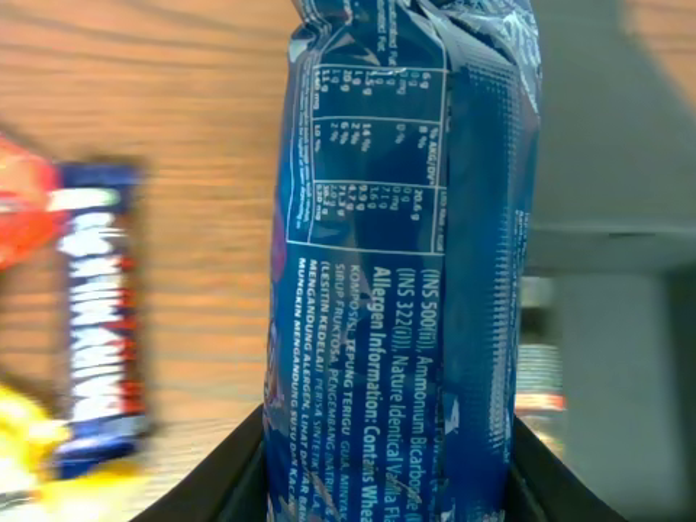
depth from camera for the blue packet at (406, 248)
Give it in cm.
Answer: 6.0 centimeters
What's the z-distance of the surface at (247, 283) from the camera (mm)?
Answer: 253 millimeters
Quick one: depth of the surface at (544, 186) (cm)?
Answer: 19.5 centimeters
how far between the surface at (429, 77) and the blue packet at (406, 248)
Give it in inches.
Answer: 0.9 inches
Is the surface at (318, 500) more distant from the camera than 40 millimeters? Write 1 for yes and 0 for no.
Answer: 1
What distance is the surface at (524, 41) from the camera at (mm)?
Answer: 71 millimeters
